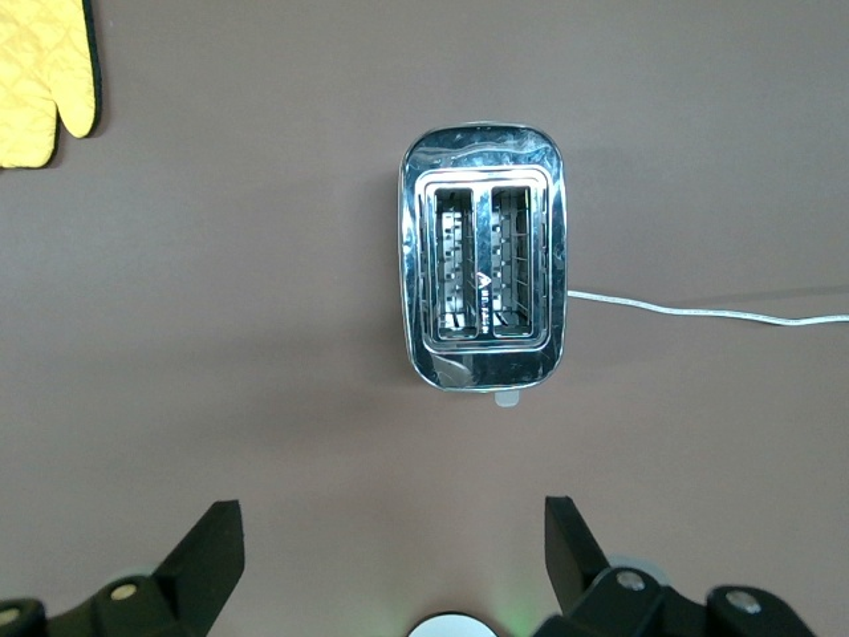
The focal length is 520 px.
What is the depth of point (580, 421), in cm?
68.7
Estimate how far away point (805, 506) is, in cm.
70.1
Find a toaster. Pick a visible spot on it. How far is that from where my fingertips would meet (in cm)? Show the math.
Where the fingertips would meet: pixel (393, 507), depth ≈ 16.4 cm
Toaster: pixel (483, 260), depth ≈ 48.4 cm
Forward = object depth − fingertip depth = 48.4 − 16.4 = 32.0 cm
Right of the fingertips ≈ 6.3 cm
Down from the fingertips ≈ -11.6 cm
Distance = √(forward² + right² + down²) = √(32.0² + 6.3² + (-11.6)²) = 34.6 cm
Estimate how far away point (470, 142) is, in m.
0.46
